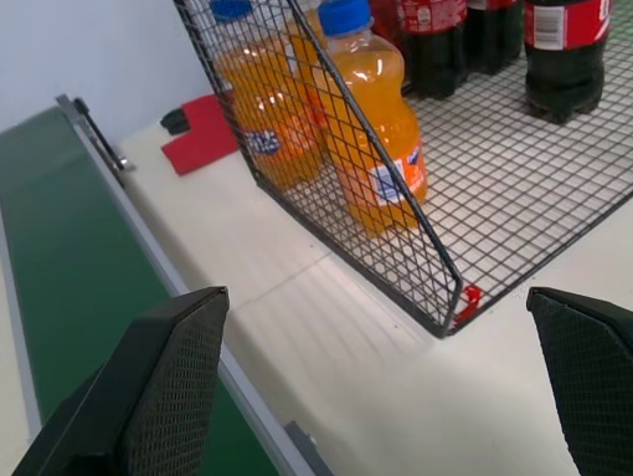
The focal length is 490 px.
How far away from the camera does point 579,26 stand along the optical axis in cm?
34.8

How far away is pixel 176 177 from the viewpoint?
1.706ft

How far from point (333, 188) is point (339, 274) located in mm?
96

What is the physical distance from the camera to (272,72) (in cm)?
37.6

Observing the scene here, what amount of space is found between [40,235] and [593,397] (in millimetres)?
378

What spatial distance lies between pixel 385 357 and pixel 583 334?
0.212 m

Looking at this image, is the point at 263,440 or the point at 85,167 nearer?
the point at 263,440

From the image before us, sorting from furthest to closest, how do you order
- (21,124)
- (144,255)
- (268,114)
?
(21,124) > (268,114) > (144,255)

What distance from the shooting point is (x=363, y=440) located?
0.253 meters

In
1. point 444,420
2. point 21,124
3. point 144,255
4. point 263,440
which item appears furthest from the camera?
point 21,124

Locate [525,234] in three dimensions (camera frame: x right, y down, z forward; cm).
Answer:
(14.0, -0.3, 32.6)

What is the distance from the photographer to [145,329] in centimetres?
7.7

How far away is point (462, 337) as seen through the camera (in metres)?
0.282

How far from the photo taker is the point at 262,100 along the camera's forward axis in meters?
0.388

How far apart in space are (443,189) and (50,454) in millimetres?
358

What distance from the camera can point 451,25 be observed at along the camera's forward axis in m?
0.425

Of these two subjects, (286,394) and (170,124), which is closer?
(286,394)

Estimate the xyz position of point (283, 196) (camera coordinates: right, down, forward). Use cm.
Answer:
(-2.8, -3.5, 42.9)

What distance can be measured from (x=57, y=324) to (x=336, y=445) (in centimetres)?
16.8

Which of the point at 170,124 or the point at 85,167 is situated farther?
the point at 170,124

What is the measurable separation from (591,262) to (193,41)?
31.7cm

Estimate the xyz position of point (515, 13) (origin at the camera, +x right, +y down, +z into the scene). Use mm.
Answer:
(180, -204, 446)

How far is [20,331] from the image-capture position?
0.945 ft
